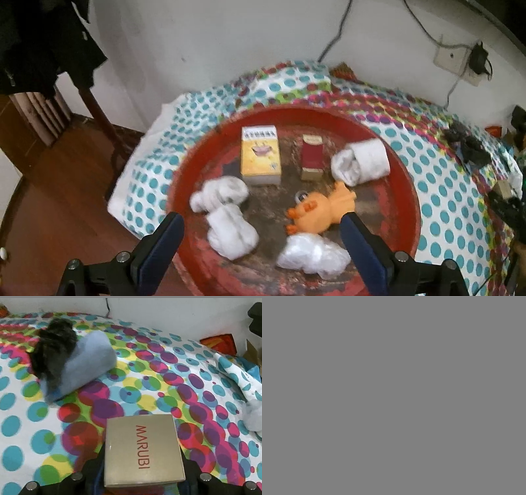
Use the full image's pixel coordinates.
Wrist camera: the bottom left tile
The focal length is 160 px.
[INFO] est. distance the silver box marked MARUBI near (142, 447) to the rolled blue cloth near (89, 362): 10.4 cm
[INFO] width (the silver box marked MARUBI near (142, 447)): 4.3 cm
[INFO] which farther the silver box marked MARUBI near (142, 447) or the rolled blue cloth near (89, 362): The rolled blue cloth
